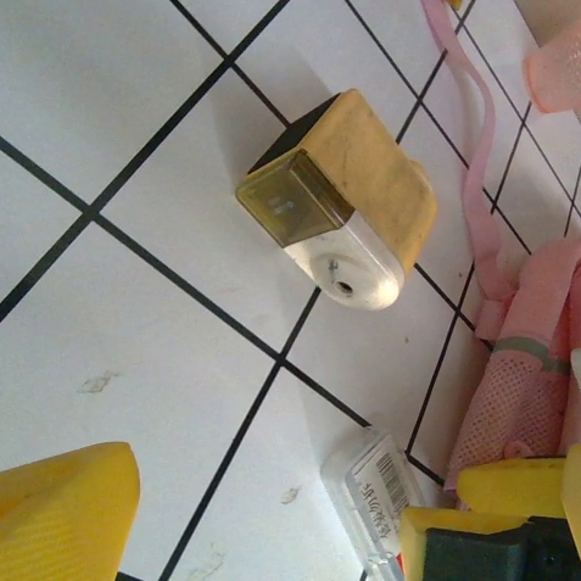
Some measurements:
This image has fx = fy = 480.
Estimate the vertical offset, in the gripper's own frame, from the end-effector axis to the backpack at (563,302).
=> Down by 5.9cm
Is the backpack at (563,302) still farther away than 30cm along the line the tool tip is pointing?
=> No
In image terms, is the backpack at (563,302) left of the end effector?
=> No
